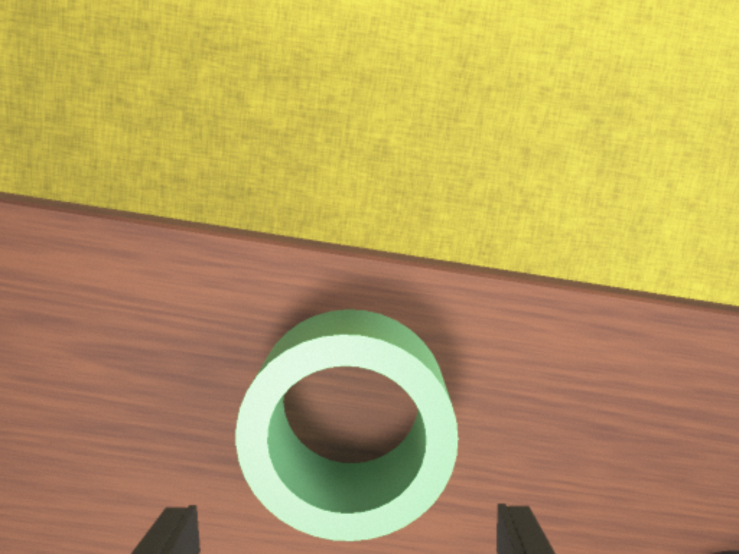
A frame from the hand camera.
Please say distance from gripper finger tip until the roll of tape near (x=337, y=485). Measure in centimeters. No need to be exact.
15

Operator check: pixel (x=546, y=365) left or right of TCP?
right

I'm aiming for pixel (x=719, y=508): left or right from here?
right

